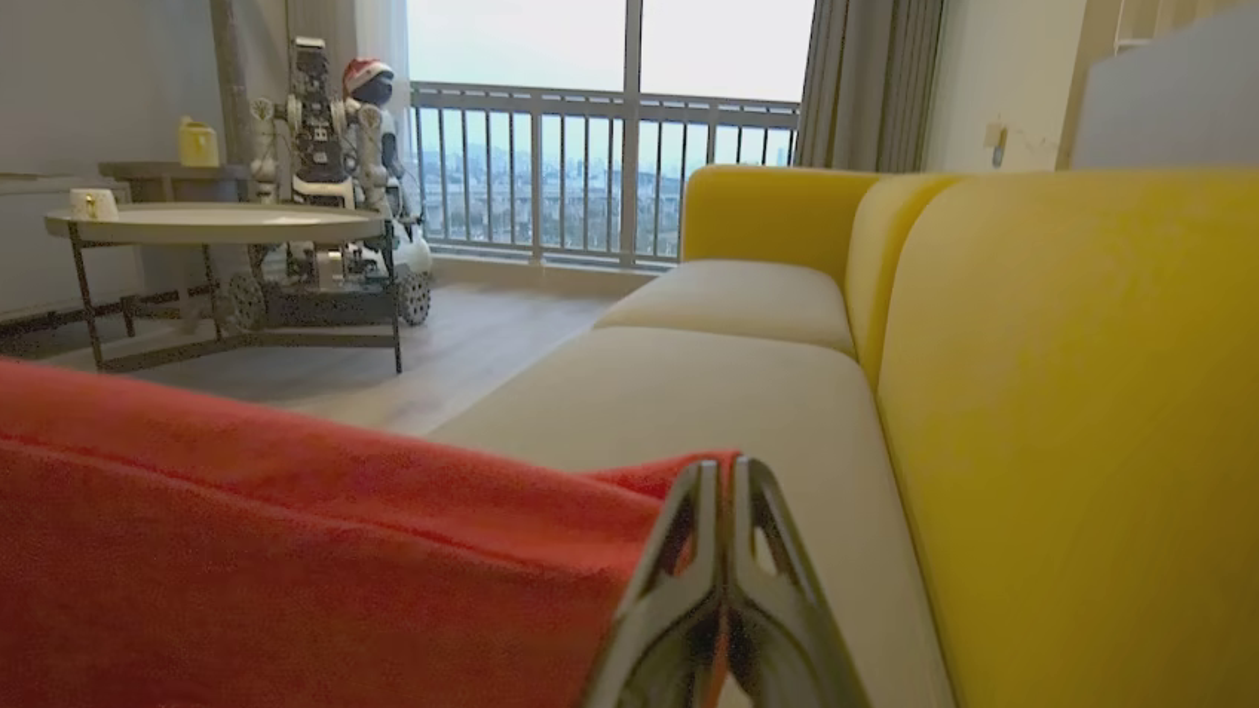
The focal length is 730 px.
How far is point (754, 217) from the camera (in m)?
2.604
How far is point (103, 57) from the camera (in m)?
2.513
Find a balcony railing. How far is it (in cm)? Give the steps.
Pixel: (530, 190)
Opposite edges: (596, 260), (605, 93)
Span in the image = sqrt((605 - 596)^2 + (260 - 93)^2) = 167 px
Physical span: about 82.3 cm
Distance from the camera = focal length * physical span / span in the image = 730 * 82.3 / 167 = 359.8 cm
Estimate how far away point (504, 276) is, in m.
3.798
